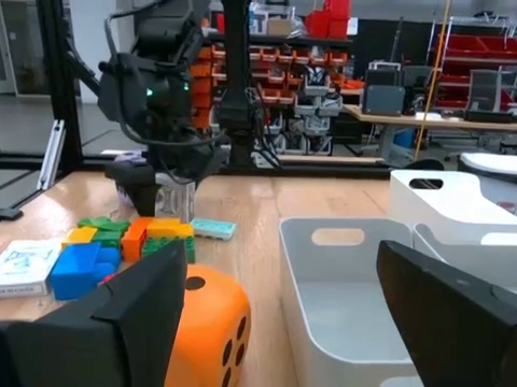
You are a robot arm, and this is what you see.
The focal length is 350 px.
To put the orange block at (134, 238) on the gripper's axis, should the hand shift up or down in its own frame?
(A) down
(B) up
A
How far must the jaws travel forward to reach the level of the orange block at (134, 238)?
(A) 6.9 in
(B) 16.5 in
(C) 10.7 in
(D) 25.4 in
C
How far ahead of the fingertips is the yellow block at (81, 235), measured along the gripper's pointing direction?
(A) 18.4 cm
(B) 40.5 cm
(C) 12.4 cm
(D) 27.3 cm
D
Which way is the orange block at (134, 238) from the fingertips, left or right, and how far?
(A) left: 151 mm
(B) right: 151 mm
A
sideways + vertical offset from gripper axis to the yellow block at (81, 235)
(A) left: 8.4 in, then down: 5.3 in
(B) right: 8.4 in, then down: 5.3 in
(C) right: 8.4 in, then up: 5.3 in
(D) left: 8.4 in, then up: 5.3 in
A
